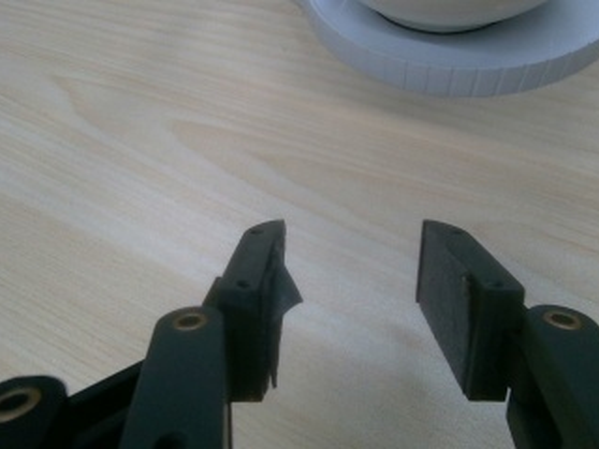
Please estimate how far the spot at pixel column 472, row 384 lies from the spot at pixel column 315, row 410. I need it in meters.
~0.067m.

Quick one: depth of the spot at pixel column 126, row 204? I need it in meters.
~0.179m.

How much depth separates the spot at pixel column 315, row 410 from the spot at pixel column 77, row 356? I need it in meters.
~0.020m.

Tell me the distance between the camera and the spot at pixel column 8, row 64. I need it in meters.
~0.240m.

